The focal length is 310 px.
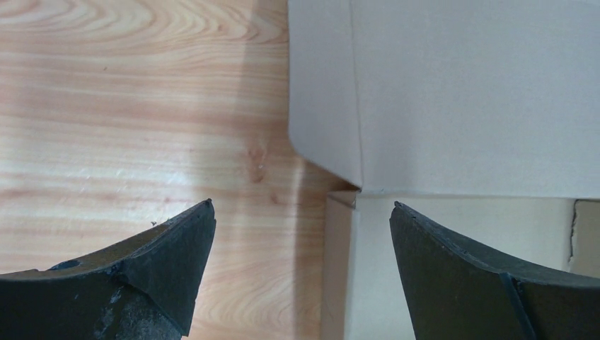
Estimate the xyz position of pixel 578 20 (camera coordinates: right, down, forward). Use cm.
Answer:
(25.3, -14.1, 28.1)

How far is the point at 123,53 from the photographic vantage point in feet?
0.673

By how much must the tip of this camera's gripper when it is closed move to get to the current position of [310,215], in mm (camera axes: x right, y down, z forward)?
(6, 16, 91)

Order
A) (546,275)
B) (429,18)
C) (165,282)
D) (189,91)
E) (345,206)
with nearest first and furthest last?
(546,275), (165,282), (345,206), (189,91), (429,18)

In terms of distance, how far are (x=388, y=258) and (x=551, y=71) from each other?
21.3 cm

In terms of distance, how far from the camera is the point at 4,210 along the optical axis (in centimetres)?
19.5

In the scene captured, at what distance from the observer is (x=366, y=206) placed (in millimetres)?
250

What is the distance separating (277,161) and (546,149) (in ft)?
0.659

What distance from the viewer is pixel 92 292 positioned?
6.2 cm

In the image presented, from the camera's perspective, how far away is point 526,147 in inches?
8.71

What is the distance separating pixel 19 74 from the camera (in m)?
0.193

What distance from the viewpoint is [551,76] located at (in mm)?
257

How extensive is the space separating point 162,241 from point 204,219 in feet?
0.128

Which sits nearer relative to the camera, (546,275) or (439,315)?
(546,275)

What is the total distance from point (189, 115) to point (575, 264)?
15.20 inches

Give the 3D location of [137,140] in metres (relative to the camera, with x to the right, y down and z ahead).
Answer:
(-0.116, -0.022, 0.210)

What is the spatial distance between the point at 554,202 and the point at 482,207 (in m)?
0.082

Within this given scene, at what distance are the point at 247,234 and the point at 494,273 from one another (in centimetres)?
18.4

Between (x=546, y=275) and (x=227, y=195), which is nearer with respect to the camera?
(x=546, y=275)

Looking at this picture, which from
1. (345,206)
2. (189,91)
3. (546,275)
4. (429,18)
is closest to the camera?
(546,275)

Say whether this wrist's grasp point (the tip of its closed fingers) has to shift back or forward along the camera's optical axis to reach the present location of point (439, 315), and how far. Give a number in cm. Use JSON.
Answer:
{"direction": "back", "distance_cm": 5.3}

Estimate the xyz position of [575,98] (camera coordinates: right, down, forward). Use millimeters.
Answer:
(227, -62, 254)

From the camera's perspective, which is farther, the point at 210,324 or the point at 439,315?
the point at 210,324

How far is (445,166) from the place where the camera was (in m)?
0.202

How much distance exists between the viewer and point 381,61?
0.703 ft

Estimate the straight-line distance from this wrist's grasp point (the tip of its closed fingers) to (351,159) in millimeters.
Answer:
52

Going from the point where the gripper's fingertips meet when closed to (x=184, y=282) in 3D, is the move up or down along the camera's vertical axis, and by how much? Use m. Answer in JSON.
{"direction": "down", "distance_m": 0.022}
